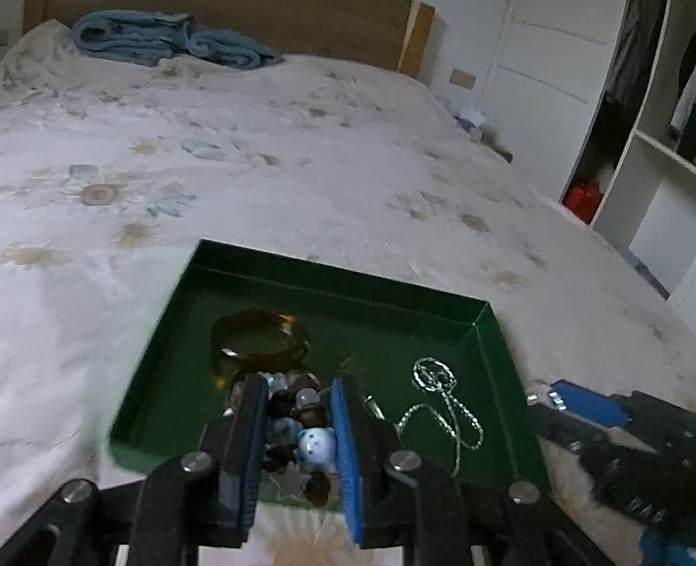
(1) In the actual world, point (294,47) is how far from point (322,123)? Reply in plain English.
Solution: The distance of point (294,47) from point (322,123) is about 827 millimetres.
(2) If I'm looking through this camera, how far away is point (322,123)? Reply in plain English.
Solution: Point (322,123) is at a depth of 914 millimetres.
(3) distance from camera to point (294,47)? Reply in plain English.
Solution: The camera's distance to point (294,47) comes out to 1457 millimetres.
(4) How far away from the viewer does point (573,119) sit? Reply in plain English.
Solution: Measured from the camera, point (573,119) is 1459 millimetres away.
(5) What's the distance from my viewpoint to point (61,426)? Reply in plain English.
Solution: From where the picture was taken, point (61,426) is about 193 millimetres away.
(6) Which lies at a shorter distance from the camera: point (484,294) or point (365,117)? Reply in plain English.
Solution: Of point (365,117) and point (484,294), the one nearer the lens is point (484,294).
